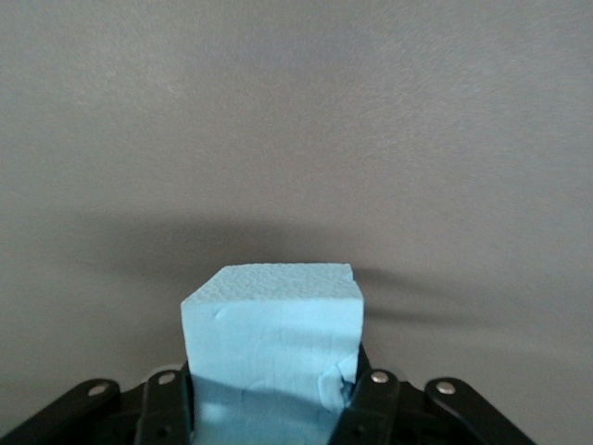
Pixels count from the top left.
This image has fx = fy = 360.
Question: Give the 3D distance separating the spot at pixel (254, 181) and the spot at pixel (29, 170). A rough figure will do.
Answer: 13 centimeters

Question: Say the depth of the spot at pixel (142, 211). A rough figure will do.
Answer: 20 centimeters

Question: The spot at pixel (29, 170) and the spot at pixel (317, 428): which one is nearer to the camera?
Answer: the spot at pixel (317, 428)

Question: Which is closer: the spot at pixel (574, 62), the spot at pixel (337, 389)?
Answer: the spot at pixel (337, 389)

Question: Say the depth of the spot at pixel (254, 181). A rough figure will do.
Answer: 19 centimeters

